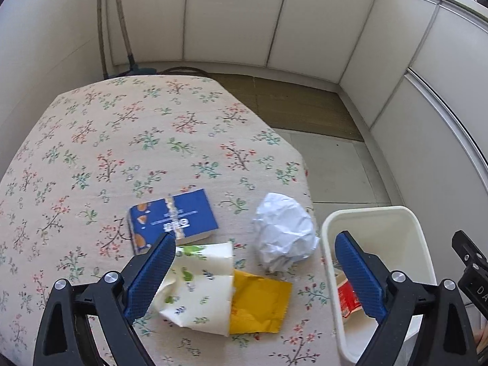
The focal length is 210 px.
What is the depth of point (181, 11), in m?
0.622
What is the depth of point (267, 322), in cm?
17.1
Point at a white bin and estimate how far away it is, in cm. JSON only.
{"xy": [390, 234], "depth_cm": 33.7}
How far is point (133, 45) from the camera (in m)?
0.702
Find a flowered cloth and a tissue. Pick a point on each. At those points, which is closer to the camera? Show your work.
Flowered cloth: pixel (111, 146), depth ≈ 26.9 cm
Tissue: pixel (287, 238), depth ≈ 18.3 cm
Depths: 18.3 < 26.9
Answer: tissue
